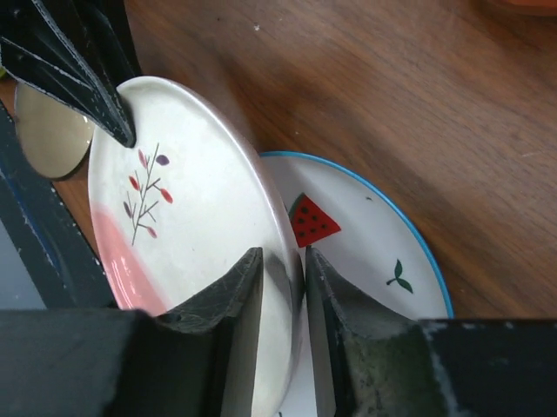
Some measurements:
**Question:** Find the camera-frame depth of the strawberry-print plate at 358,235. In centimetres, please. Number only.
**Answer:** 19.1

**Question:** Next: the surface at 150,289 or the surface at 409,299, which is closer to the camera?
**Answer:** surface at 409,299

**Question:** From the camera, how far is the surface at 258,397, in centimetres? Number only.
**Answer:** 17.1

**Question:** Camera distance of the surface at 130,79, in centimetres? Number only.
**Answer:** 18.4

